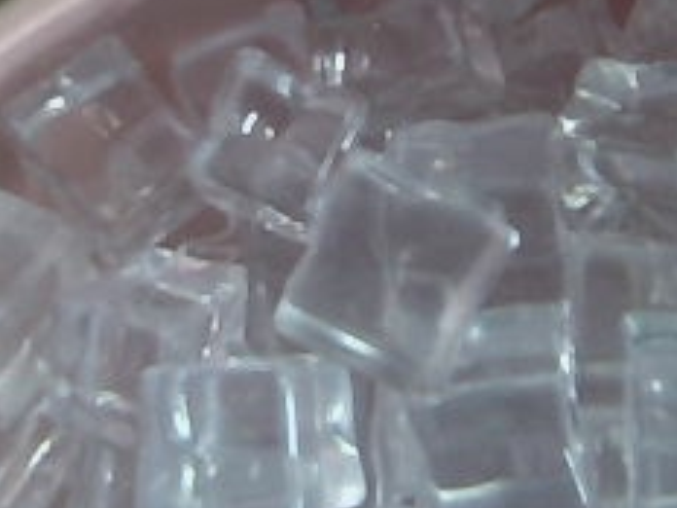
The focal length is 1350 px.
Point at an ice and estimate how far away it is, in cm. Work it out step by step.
Location: (404, 261)
Edges: (354, 367), (433, 188)
Size in pixels = sqrt((433 - 354)^2 + (367 - 188)^2) = 196 px
Real size ≈ 2.6 cm
Distance from the camera = focal length * real size / size in pixels = 1350 * 2.6 / 196 = 17.9 cm
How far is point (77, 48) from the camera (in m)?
0.189
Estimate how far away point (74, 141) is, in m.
0.192
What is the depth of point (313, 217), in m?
0.173
